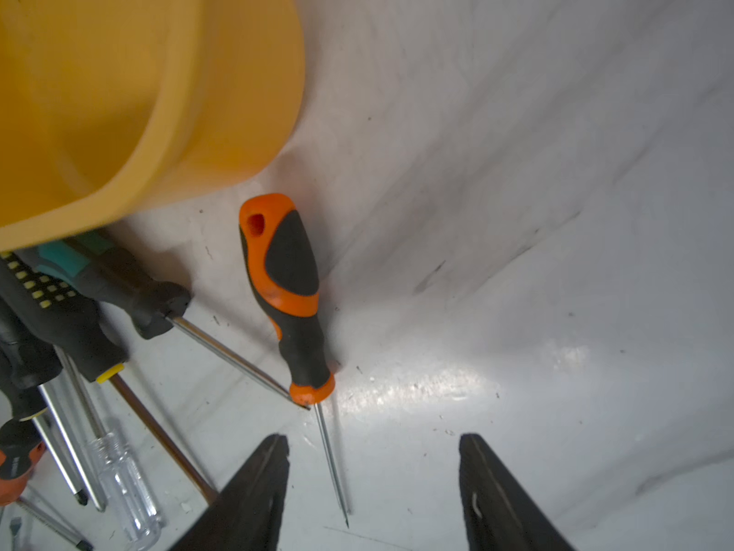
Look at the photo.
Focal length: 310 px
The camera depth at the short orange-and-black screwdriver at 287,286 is 0.107 m.
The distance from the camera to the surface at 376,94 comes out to 0.108 m.
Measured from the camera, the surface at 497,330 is 0.114 m away.
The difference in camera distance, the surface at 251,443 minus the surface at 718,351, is 0.069 m.
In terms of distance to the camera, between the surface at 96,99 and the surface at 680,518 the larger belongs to the surface at 96,99.
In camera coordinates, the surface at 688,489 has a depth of 0.107 m.
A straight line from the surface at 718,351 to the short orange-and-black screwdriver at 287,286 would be 0.141 m long.
